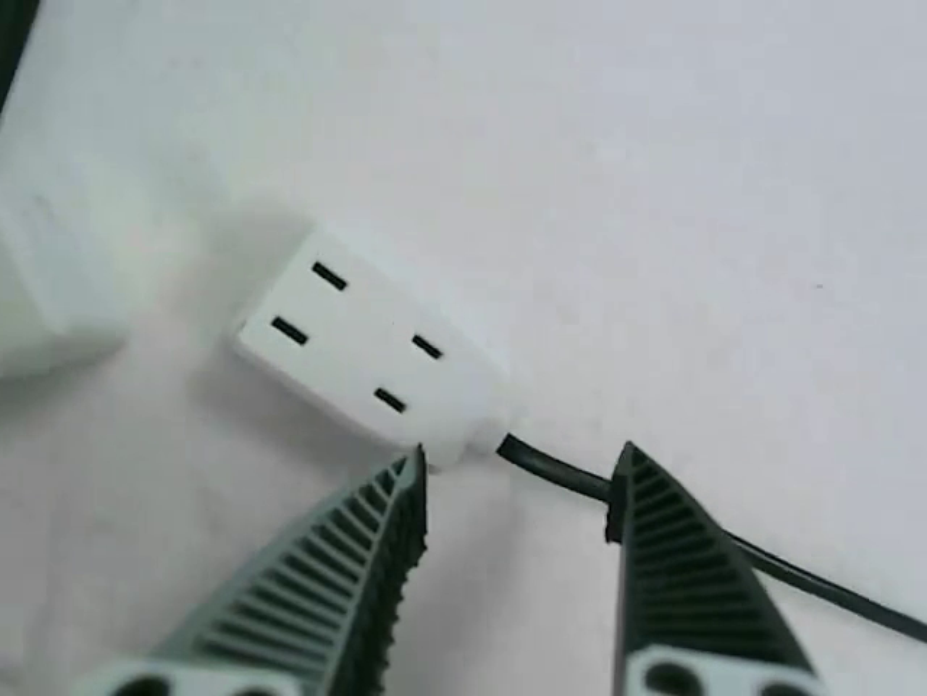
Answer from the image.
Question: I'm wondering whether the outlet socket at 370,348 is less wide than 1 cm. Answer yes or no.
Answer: no

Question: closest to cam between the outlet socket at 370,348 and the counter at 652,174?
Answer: The outlet socket is in front.

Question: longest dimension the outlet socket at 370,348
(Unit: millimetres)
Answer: Maybe 61 mm.

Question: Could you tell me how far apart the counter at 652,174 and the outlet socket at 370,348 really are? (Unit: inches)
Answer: It's about 3.2 in.

